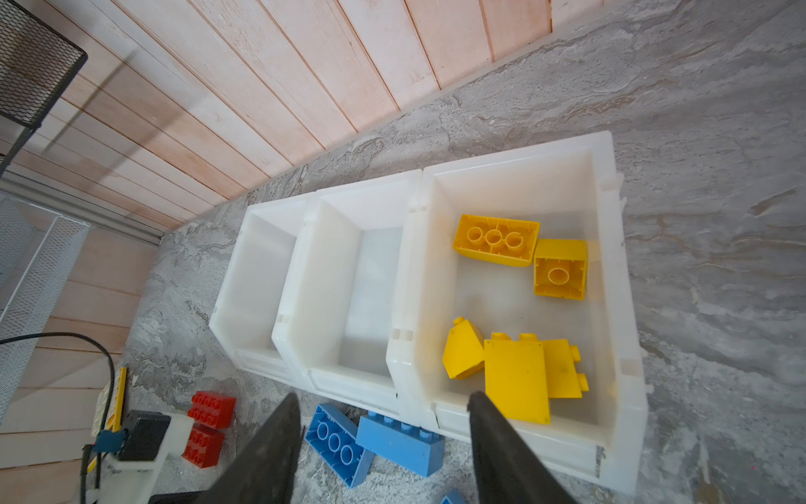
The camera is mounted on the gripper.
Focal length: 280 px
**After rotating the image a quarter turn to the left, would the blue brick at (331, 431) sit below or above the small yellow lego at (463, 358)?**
below

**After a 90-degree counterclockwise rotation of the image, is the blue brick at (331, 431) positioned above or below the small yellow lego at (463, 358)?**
below

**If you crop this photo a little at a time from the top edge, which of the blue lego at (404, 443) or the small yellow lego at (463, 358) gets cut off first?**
the small yellow lego

